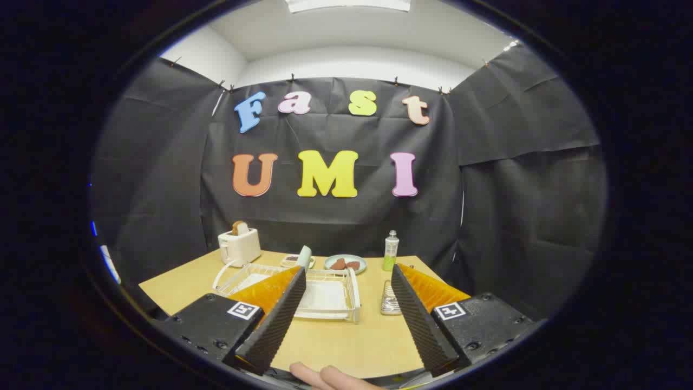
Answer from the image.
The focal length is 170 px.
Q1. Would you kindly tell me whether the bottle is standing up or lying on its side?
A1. The bottle is standing upright.

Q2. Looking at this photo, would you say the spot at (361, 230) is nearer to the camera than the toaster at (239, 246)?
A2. nope

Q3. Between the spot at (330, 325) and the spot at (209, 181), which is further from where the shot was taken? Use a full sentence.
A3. Of the spot at (209, 181) and the spot at (330, 325), the one sitting further away is the spot at (209, 181).

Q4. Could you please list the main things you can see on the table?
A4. There is a white toaster, a clear basket, a plate with reddish-brown items on it, a bottle and a small tray-like object.

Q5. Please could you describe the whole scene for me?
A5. A black two-jawed gripper with orange parts reaches over a light wooden table that holds several kitchen-type items. Black cloth hangs around the table, and large colourful letters on it spell "Fast UMI". Some fingertips can be seen at the bottom of the view.

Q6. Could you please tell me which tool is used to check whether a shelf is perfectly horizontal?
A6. A spirit level

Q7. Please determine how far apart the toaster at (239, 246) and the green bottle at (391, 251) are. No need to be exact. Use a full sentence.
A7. The green bottle at (391, 251) lies at a distance from the toaster at (239, 246) of about 26 inches.

